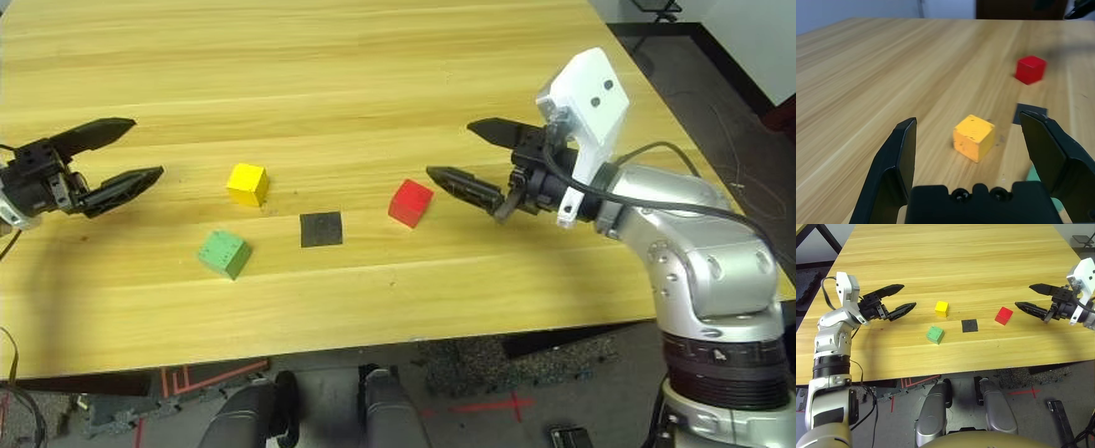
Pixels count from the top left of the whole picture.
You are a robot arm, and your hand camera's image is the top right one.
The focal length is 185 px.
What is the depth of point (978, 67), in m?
0.444
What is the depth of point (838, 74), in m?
0.467
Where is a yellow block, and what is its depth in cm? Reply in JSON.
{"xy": [973, 136], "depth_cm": 21.9}
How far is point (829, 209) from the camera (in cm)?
19.9
